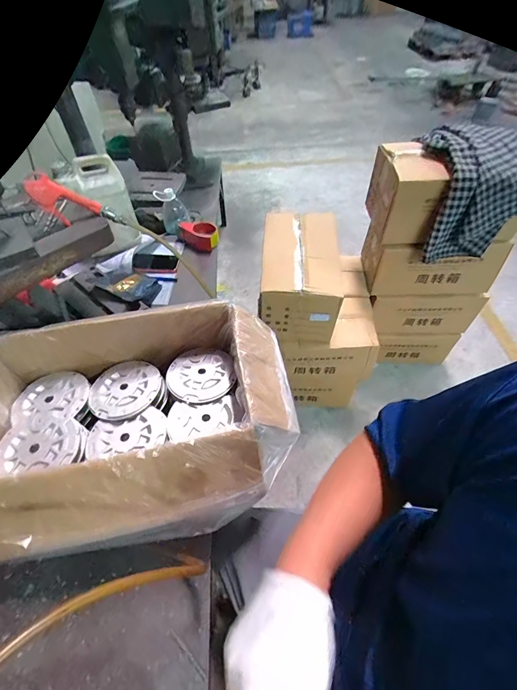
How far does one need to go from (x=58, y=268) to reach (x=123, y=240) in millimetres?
441

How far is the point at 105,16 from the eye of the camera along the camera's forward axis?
3.018ft

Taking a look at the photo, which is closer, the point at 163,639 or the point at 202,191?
the point at 163,639

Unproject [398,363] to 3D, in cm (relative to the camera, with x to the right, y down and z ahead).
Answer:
(63.6, 8.5, 149.0)

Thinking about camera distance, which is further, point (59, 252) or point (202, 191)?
point (202, 191)

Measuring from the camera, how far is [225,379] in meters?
0.635

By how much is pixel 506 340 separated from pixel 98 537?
5.728ft

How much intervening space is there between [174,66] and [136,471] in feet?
5.897

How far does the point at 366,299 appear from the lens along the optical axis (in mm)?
1256

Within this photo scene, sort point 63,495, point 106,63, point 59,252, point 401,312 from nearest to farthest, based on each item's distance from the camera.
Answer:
point 63,495
point 59,252
point 106,63
point 401,312

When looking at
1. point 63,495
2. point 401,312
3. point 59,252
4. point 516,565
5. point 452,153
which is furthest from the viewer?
point 401,312

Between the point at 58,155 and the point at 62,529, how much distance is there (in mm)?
1836

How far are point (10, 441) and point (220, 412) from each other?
1.162 feet

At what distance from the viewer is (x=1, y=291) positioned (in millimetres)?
566

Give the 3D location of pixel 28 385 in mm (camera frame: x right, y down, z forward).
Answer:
(-452, 79, 647)

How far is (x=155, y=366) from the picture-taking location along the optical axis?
0.670 metres

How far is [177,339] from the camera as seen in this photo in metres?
0.670

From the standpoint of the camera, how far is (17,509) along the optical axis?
1.449ft

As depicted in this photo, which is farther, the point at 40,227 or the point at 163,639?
the point at 40,227

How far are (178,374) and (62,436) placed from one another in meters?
0.219

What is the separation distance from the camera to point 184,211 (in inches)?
47.78

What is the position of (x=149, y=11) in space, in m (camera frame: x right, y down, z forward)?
(-0.447, -1.366, 1.347)

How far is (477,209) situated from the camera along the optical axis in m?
0.882
